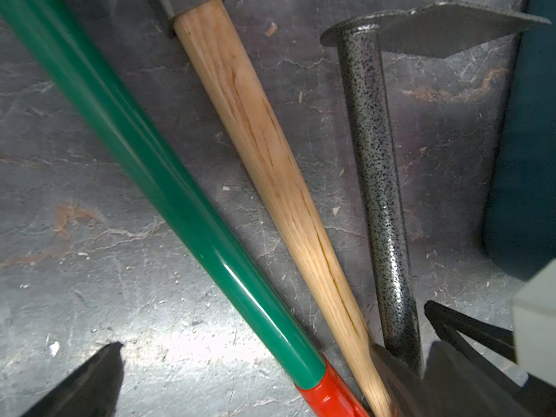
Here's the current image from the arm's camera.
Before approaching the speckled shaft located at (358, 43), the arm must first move 44mm right and 82mm up.
